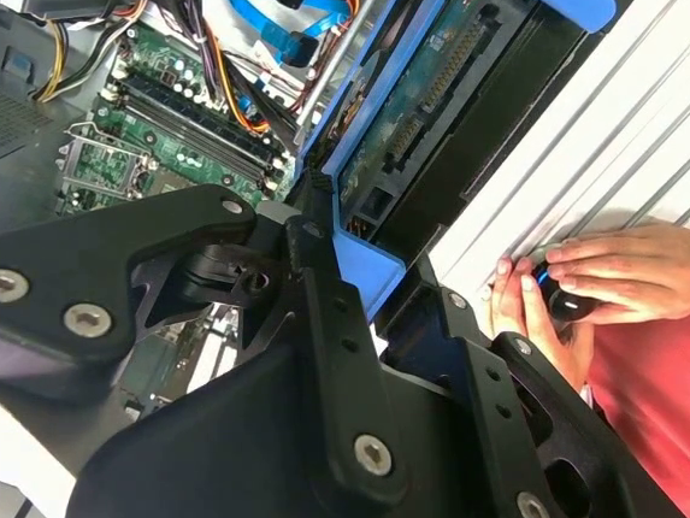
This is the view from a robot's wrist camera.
Looking at pixel (27, 181) and pixel (561, 62), the one further back is pixel (27, 181).
Of pixel (682, 477) and pixel (276, 469), the one farther from the camera is pixel (682, 477).
From the viewpoint of this photo, pixel (601, 299) is 43 centimetres away.
The distance of pixel (648, 219) from pixel (601, 299) is about 11 centimetres.
From the lens, pixel (290, 149) is about 34 centimetres away.
The actual distance between pixel (276, 469) and pixel (561, 62) is close to 10 centimetres.
